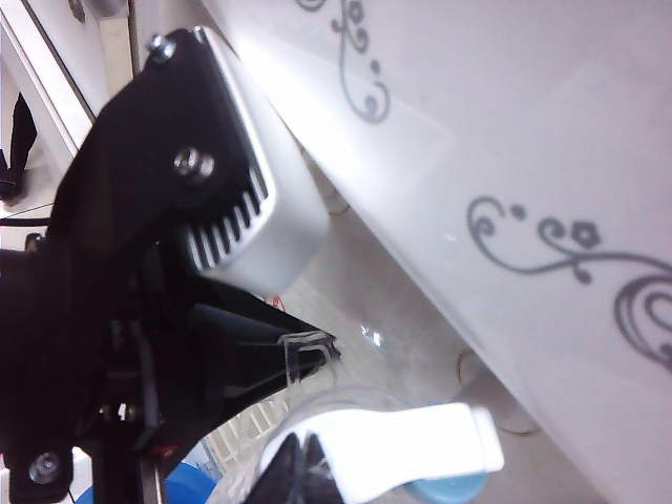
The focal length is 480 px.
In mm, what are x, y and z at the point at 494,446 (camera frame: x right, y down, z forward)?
(33, 42, 103)

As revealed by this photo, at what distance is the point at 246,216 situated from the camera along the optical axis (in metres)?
0.09

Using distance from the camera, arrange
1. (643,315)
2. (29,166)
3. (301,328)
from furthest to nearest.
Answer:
(29,166)
(301,328)
(643,315)

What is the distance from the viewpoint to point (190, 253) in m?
0.09

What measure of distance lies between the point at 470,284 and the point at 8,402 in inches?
4.26

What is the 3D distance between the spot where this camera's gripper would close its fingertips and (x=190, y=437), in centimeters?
5.6

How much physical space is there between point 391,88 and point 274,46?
3.8 cm

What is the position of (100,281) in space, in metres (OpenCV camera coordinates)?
(-0.053, 0.007, 0.105)

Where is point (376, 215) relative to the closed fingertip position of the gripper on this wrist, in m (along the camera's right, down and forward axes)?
(0.017, -0.045, 0.010)

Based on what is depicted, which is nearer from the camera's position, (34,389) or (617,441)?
(617,441)

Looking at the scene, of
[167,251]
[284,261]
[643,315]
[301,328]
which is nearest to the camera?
[643,315]

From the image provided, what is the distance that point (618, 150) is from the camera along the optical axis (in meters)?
0.06

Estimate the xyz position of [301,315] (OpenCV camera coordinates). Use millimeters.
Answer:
(-21, 35, 254)

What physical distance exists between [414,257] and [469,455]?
4.3 centimetres

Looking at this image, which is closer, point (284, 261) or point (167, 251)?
point (284, 261)

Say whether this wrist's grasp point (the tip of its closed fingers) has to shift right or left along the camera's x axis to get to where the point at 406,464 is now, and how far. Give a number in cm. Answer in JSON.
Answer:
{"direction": "right", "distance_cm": 2.2}

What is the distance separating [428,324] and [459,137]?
10.8cm

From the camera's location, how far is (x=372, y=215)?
4.20 inches

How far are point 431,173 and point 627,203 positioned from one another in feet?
0.11

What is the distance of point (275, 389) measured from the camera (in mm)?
170

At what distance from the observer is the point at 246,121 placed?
0.09 m

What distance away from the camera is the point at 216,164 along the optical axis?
8.9cm

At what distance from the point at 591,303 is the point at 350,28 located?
0.213 ft

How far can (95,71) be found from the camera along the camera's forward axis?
0.35 meters

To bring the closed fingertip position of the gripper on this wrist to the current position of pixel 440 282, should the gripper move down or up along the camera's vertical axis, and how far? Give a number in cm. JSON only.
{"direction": "up", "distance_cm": 3.1}

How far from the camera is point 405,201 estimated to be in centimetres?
9.7

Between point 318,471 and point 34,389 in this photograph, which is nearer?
point 318,471
